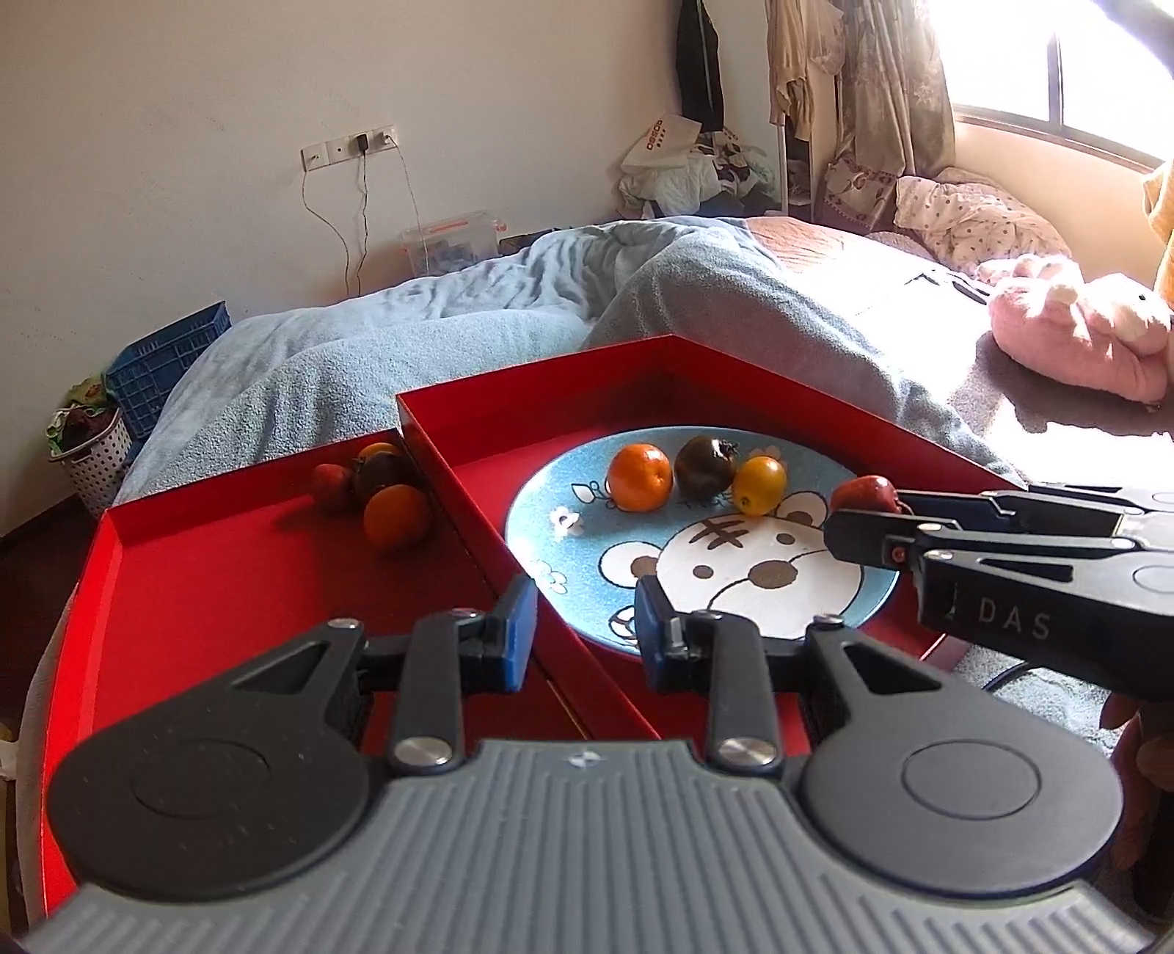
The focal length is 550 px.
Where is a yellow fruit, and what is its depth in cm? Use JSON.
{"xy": [760, 485], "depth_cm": 30.8}
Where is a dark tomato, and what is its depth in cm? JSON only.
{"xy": [705, 464], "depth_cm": 32.3}
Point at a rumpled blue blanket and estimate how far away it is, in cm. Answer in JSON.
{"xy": [441, 331], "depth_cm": 54.0}
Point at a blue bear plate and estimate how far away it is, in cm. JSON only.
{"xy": [588, 602], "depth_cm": 26.2}
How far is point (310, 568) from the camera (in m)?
0.295
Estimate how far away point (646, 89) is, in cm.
198.5
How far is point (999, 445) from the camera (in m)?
0.516
